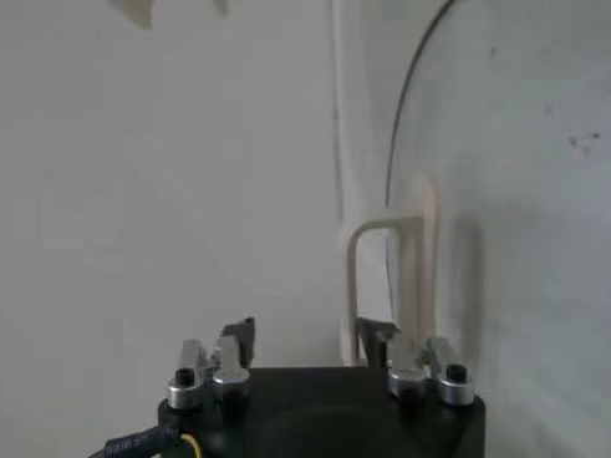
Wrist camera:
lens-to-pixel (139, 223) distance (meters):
0.585
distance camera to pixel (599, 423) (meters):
0.145
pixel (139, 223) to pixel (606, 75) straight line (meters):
0.566
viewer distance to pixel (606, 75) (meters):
0.131
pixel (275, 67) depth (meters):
0.564
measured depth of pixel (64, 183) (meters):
0.565
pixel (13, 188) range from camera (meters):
0.561
